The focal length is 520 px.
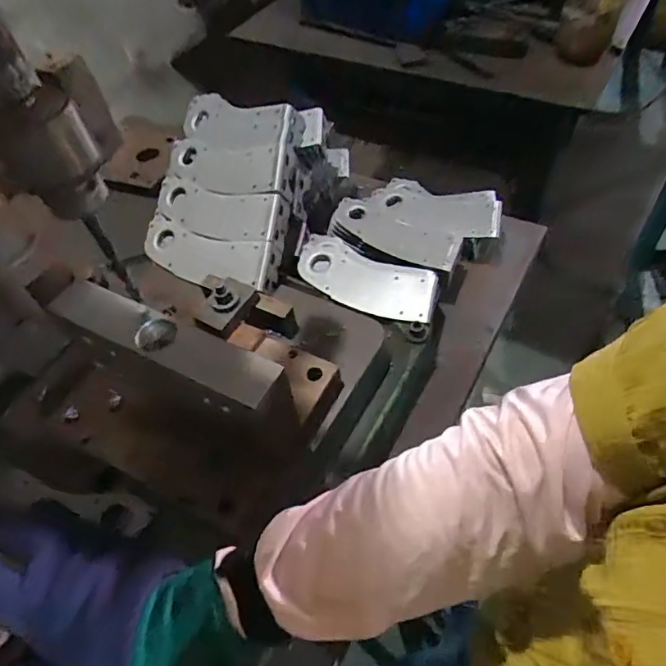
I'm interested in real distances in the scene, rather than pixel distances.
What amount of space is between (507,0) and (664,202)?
62.6 cm

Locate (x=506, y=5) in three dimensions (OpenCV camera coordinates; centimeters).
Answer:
(34.4, -65.0, 103.1)

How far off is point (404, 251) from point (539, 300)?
1107 mm

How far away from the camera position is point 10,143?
293 millimetres

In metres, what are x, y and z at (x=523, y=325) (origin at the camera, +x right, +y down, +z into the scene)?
(0.588, -0.024, 1.603)

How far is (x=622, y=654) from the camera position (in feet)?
0.78

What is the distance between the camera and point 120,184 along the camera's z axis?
83.3cm

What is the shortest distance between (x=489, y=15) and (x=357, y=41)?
27.6 cm

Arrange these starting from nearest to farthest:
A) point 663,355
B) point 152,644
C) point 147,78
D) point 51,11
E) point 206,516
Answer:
1. point 663,355
2. point 152,644
3. point 206,516
4. point 51,11
5. point 147,78

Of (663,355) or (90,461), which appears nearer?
(663,355)

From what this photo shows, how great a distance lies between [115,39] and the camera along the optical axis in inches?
49.68

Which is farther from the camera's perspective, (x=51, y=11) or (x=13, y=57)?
(x=51, y=11)

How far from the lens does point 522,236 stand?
699mm

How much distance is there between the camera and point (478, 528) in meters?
0.30

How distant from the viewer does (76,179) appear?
0.32 m

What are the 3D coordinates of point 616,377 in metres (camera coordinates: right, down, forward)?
(0.146, 0.023, 0.268)

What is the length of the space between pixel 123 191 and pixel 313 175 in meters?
0.35

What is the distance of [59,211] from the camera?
0.33 meters

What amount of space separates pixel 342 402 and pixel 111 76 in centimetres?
130.1

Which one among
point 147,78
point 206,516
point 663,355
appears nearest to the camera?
point 663,355

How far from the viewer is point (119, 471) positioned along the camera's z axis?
0.45 meters

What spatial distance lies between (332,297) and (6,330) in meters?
0.35

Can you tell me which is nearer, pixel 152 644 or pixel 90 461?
pixel 152 644
